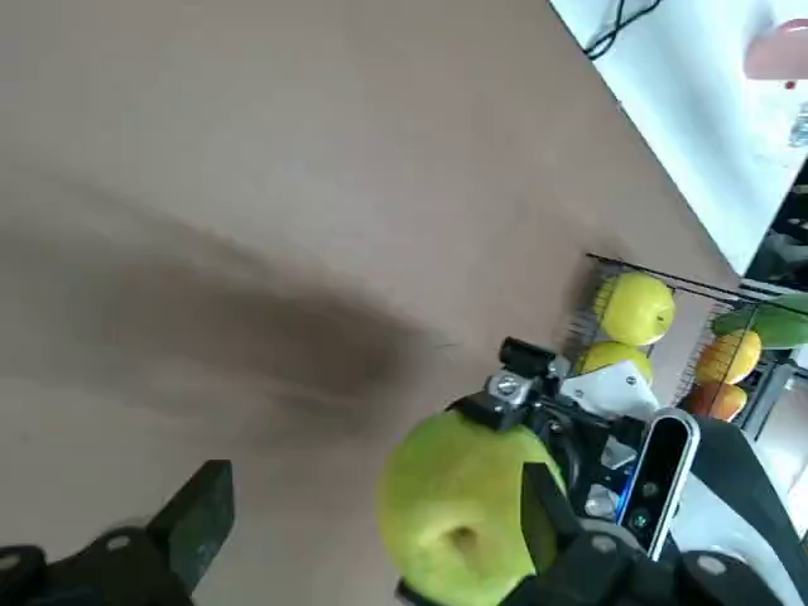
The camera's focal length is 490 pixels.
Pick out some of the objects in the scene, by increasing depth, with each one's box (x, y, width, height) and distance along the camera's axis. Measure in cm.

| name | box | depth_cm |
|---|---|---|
| green cucumber | [712, 293, 96, 57] | 63.8 |
| orange fruit | [696, 330, 65, 54] | 66.9 |
| orange fruit | [682, 381, 65, 41] | 68.0 |
| black wire basket | [563, 255, 245, 167] | 72.8 |

